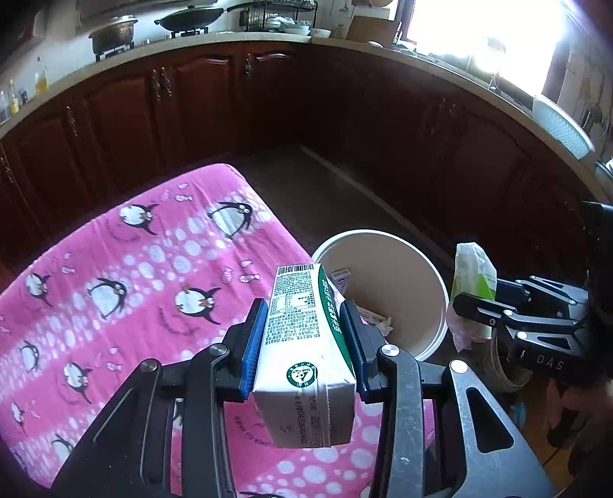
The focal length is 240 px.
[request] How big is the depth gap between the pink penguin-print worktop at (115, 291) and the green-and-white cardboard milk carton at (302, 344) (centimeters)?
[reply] 13.2 cm
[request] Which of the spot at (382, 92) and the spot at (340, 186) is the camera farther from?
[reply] the spot at (340, 186)
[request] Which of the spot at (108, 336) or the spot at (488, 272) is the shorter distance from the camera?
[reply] the spot at (488, 272)
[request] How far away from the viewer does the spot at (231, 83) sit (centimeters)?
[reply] 89.1 cm
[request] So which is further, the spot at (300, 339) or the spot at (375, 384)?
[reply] the spot at (300, 339)
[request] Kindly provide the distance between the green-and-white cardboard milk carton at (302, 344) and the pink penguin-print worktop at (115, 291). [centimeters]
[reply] 26.1 cm
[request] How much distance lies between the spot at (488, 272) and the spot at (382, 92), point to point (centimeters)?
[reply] 102.5 cm
